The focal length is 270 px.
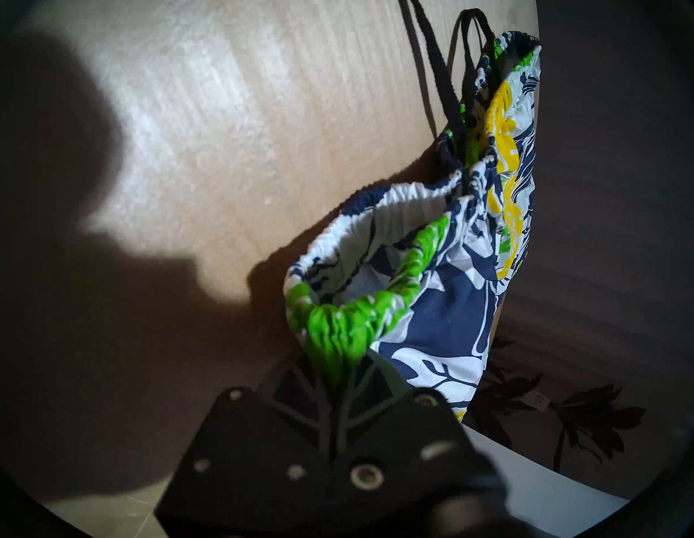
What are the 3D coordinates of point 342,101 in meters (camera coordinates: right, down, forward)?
(-0.001, -0.056, 0.086)

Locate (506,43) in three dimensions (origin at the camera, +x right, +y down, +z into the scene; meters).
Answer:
(0.113, -0.159, 0.158)

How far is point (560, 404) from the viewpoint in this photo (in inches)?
44.56

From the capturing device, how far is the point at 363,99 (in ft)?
0.306

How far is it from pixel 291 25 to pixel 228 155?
0.133ft

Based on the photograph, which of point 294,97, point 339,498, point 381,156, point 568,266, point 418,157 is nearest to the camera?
point 339,498

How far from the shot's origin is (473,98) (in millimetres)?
150

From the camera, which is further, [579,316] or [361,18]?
[579,316]

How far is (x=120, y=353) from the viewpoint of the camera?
0.059m

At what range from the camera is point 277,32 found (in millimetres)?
62

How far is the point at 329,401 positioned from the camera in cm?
8.1

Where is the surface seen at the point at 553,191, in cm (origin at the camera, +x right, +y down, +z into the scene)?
(72.2, -27.0, 87.2)

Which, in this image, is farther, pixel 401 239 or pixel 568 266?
pixel 568 266

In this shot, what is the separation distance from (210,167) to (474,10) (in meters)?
0.186

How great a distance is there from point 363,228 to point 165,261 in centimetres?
6.9

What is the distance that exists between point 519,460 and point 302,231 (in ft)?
3.877

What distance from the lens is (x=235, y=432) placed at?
2.42 inches

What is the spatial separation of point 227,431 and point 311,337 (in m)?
0.035

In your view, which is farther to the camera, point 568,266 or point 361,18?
point 568,266

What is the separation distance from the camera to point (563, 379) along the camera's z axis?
127.8 centimetres

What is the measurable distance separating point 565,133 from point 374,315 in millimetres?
1035

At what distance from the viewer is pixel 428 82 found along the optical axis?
0.120 m

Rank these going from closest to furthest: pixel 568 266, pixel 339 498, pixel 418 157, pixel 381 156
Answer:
pixel 339 498
pixel 381 156
pixel 418 157
pixel 568 266
